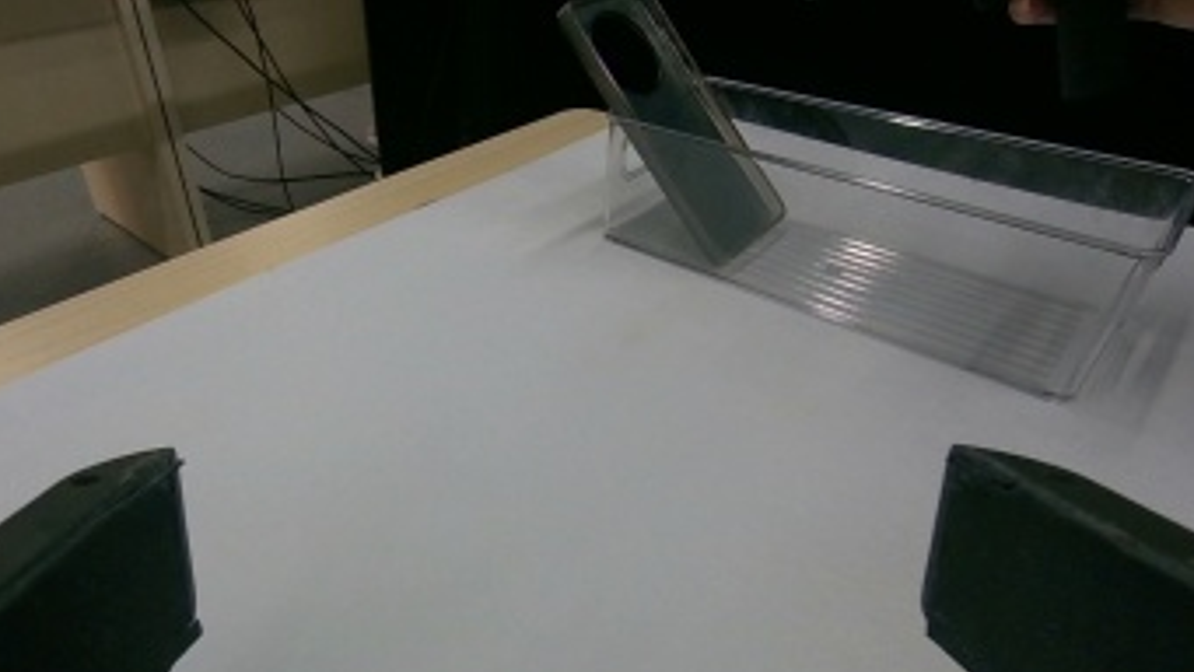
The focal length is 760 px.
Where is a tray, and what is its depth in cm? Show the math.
Pixel: (950, 243)
Edge pixels: (612, 182), (1140, 287)
Size in pixels = sqrt((1140 - 612)**2 + (287 - 182)**2) = 538 px
True size ~ 24.6 cm
Distance = focal length * true size / size in pixels = 760 * 24.6 / 538 = 34.8 cm
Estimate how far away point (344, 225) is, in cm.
51.5
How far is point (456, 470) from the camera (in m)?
0.30
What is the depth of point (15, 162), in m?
1.42
